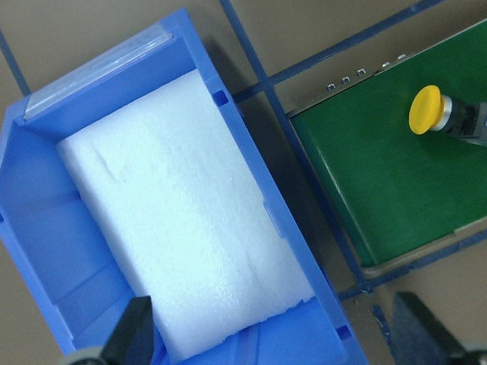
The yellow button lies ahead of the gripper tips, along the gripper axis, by 166 mm.
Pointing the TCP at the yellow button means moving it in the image up.
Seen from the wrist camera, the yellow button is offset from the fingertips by 138 mm right.
